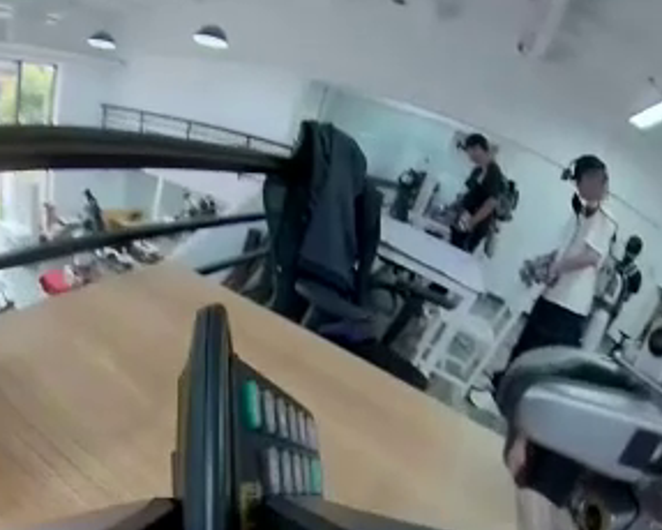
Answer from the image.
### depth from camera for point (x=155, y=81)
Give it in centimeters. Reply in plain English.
Looking through the camera, point (x=155, y=81) is about 685 cm away.

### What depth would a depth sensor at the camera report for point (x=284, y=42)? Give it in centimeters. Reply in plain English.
The distance from the camera to point (x=284, y=42) is 627 cm.

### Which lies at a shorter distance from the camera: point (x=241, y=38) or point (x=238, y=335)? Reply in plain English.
Of the two, point (x=241, y=38) and point (x=238, y=335), the one nearest the camera is point (x=238, y=335).

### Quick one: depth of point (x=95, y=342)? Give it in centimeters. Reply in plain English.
Point (x=95, y=342) sits 39 cm from the camera.

